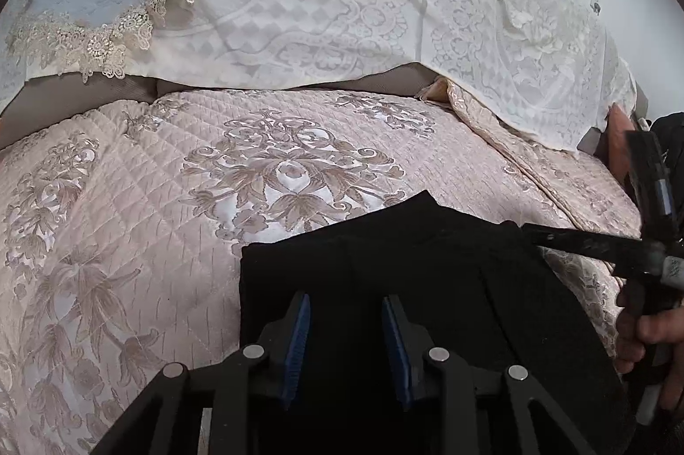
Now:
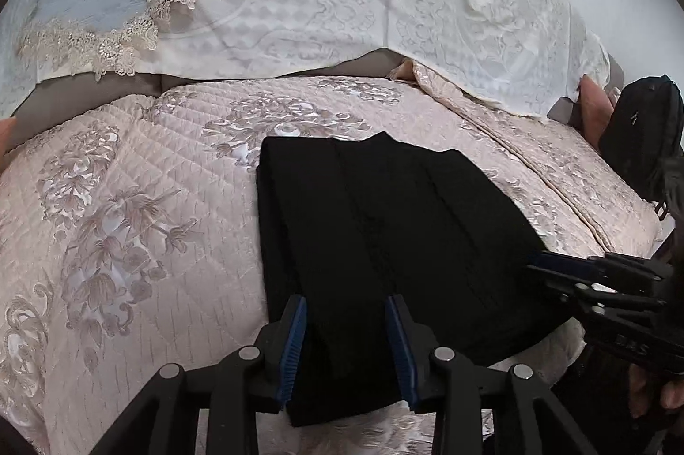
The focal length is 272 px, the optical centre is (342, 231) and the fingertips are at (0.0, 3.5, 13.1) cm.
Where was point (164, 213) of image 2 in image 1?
[119, 308]
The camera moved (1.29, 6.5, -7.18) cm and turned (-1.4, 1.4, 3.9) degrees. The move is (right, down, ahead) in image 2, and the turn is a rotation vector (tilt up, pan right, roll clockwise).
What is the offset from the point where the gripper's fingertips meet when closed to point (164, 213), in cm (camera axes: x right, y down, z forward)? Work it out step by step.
Match in image 1: (119, 308)
Lens distortion: too large to triangulate
Depth by eye ~ 18.3 cm
Right of the camera ~ -14.2 cm
Down from the camera ~ -1.4 cm
Offset = (right, down, depth) - fingertips = (-14.2, -1.4, 18.3) - (0.0, 3.5, 13.1) = (-14.2, -4.9, 5.2) cm
Between the fingers? no
